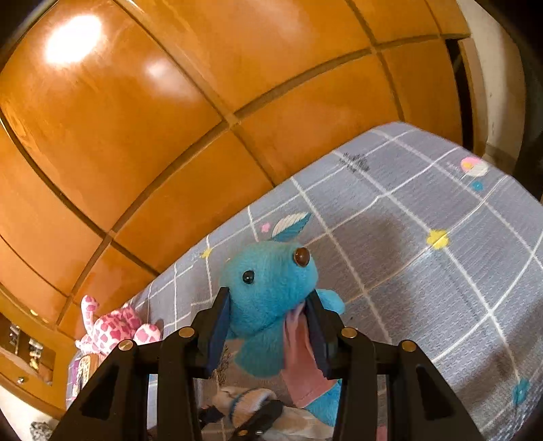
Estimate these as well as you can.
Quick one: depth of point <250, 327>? ~104 millimeters.
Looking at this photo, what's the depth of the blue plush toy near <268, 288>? ~101 millimeters.
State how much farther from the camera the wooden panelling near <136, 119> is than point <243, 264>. ~166 millimeters.
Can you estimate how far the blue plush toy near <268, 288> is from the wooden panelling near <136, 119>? ~379 millimeters.
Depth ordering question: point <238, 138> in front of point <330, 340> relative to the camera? No.
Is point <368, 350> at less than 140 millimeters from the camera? Yes.
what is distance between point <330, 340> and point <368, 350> ~16 millimeters.
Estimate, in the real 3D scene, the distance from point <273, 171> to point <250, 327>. ~363 millimeters.
